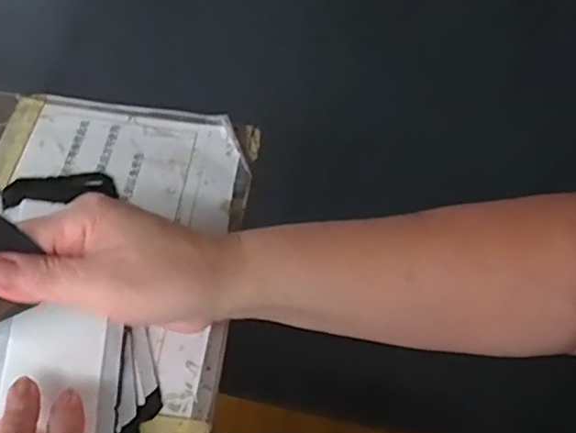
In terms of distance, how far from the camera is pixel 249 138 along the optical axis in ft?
1.398

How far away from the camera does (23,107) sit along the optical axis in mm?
422

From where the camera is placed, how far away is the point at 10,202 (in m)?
0.359

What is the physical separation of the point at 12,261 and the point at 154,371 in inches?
3.92

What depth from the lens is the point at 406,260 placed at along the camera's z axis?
0.321 m

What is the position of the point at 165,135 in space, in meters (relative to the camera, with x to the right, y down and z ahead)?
(-0.085, -0.054, 0.420)

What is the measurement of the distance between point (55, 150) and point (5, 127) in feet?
0.140

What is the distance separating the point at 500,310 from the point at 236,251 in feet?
0.449

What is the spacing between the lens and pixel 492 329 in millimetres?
342

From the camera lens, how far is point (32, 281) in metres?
0.264

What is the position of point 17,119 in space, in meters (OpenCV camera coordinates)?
(-0.187, -0.066, 0.413)

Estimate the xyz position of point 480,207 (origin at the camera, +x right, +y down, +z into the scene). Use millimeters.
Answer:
(98, -3, 348)

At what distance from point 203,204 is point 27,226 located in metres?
0.128

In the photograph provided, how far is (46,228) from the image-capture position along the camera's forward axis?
280 millimetres

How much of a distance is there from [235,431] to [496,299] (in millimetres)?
928

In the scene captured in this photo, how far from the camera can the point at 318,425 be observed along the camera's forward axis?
1166 millimetres

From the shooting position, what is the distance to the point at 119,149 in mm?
410

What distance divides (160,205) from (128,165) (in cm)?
4.0
